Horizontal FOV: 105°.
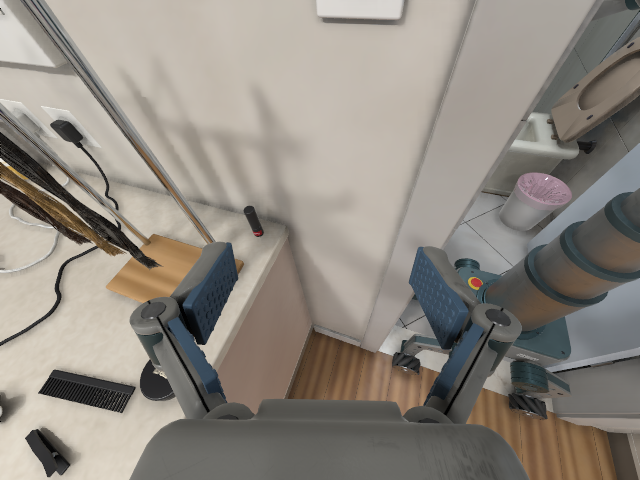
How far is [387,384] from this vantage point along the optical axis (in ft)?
3.40

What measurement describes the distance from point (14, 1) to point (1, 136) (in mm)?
311

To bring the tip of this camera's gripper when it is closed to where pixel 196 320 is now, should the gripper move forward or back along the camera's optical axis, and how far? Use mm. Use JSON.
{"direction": "back", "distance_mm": 40}

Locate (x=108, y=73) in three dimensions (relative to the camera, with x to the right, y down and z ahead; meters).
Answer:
(-0.315, -0.248, 0.370)

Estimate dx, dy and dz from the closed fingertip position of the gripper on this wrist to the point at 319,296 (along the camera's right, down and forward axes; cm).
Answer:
(-0.4, 17.4, 68.2)

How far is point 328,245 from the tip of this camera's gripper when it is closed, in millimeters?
409

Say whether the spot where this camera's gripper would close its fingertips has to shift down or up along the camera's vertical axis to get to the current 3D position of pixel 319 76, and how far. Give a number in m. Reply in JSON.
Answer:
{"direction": "up", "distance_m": 0.191}

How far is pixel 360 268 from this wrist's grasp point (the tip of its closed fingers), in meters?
0.45

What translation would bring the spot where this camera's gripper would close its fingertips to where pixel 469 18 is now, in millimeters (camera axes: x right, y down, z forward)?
(117, -188, 62)

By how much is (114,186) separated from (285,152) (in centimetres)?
54.2

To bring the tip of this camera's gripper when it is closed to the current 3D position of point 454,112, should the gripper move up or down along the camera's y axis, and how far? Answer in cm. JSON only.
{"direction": "up", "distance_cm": 13.6}

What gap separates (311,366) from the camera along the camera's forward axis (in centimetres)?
109.3

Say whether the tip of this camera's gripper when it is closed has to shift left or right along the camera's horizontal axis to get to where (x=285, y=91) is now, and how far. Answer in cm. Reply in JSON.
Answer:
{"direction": "left", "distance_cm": 4.4}

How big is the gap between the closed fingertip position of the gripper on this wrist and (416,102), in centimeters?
22.1

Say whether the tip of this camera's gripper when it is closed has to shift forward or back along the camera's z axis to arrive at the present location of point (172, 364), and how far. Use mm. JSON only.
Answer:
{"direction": "back", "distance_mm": 57}

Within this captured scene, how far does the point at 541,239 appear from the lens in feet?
4.12

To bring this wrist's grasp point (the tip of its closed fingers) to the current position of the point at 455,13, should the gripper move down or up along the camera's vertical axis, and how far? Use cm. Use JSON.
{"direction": "up", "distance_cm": 19.3}

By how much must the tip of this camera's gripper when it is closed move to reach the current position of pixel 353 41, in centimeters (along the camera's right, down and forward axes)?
(2.9, -20.0, 10.0)

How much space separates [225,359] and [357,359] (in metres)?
0.81

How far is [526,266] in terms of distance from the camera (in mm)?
620
